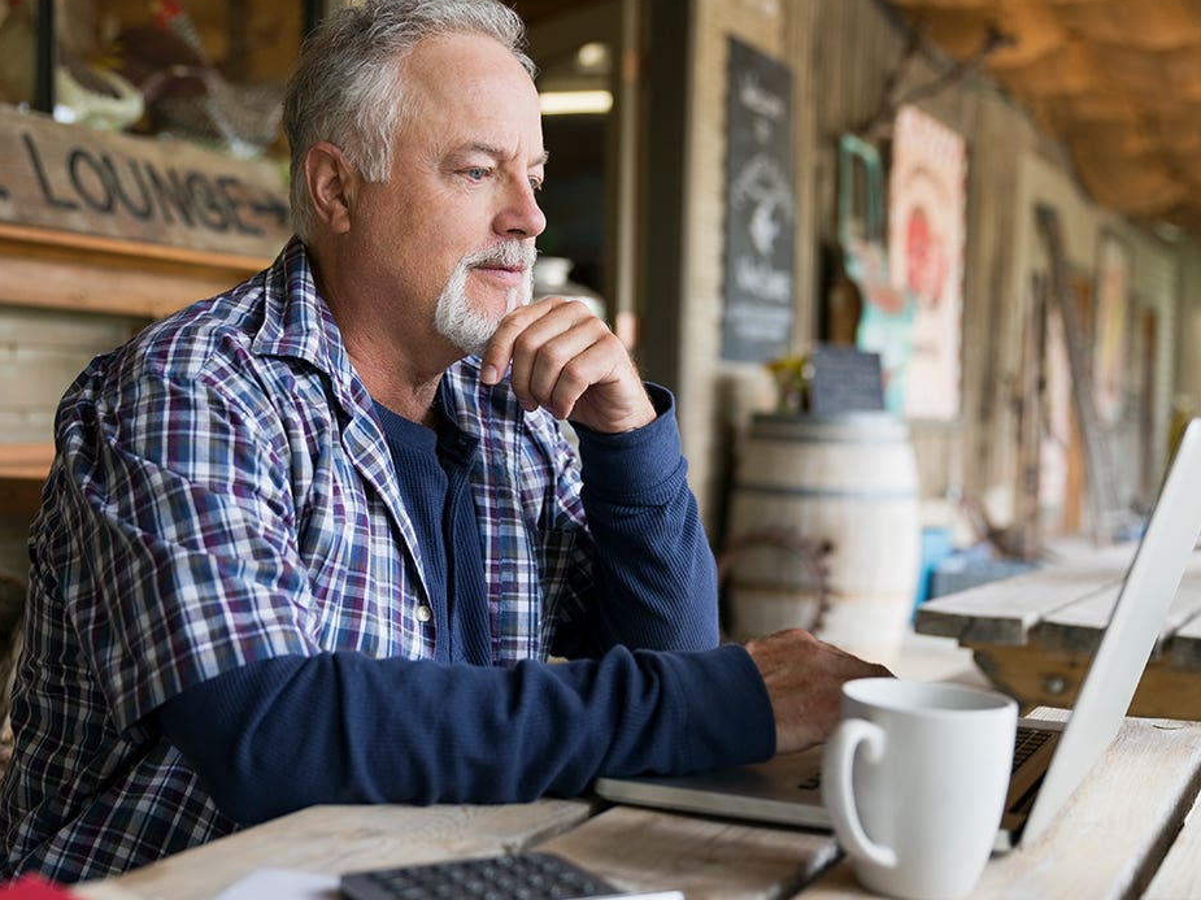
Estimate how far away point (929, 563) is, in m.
5.71
